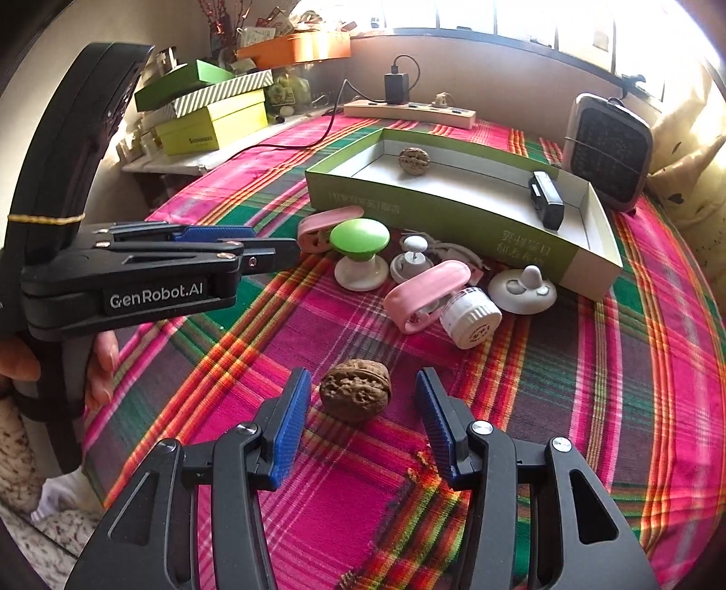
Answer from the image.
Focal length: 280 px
breadth of the walnut at [356, 388]:
1.1 inches
line length the plaid cloth at [218, 363] to the walnut at [356, 388]:
3.4 inches
the plaid cloth or the walnut at [356, 388] farther away:
The plaid cloth
